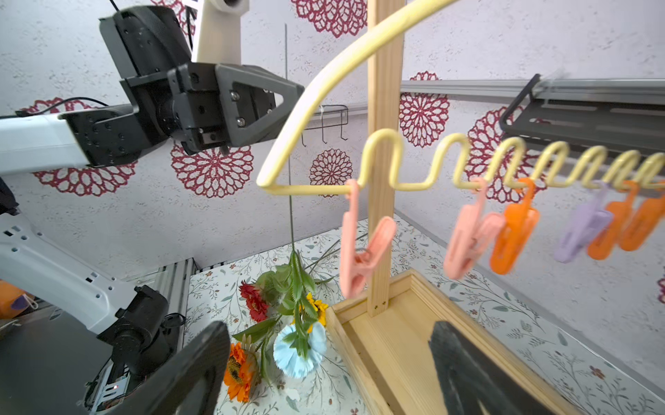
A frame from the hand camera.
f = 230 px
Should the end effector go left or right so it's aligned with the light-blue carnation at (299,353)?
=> In the photo, the light-blue carnation at (299,353) is found to the left of the gripper.
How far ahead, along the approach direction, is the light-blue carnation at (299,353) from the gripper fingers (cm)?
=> The fingertips would draw even with the light-blue carnation at (299,353) after a forward move of 14.8 cm.
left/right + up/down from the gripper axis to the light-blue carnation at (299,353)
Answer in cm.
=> To center the light-blue carnation at (299,353) on the tool axis, the gripper moves 4.6 cm to the left and 24.6 cm down.
